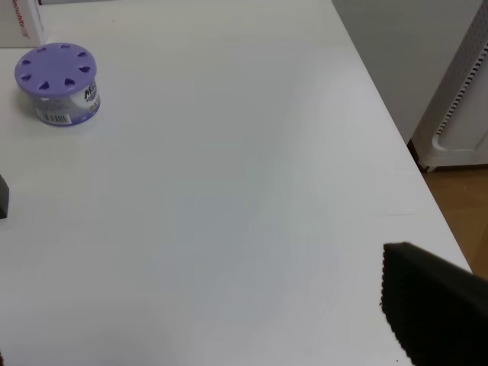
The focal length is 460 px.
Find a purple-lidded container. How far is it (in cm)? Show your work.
Position in the image: (55, 72)
Endpoints: (45, 45), (76, 123)
Apparent span = sqrt((76 - 45)^2 + (123 - 45)^2) = 84 px
Actual span: about 8.2 cm
Distance = focal length * actual span / apparent span = 460 * 8.2 / 84 = 44.9 cm
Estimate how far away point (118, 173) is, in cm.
43.8
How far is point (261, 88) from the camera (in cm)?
53.0
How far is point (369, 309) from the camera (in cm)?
37.2
